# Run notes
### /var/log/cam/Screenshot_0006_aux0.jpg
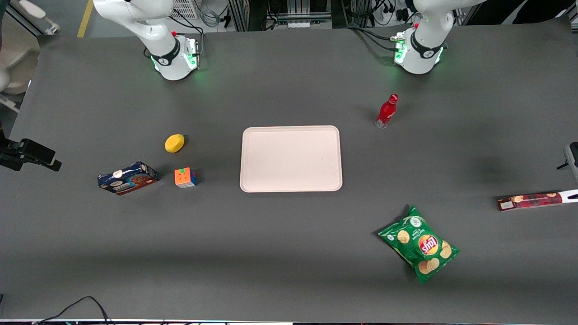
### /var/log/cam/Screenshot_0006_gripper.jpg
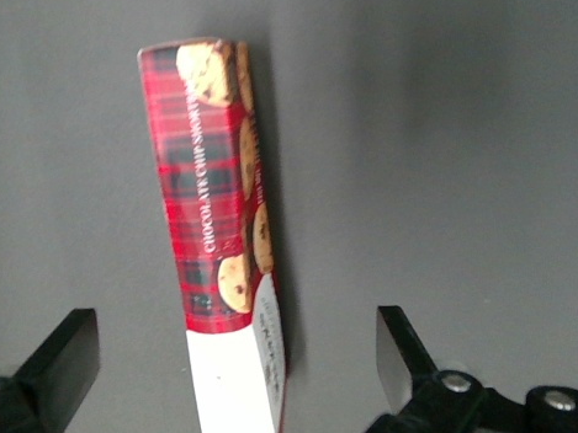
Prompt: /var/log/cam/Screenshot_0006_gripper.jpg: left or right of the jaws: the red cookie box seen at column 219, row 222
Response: Left

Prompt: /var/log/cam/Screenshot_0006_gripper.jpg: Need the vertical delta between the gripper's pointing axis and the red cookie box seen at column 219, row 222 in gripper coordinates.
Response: Up: 0.7 cm

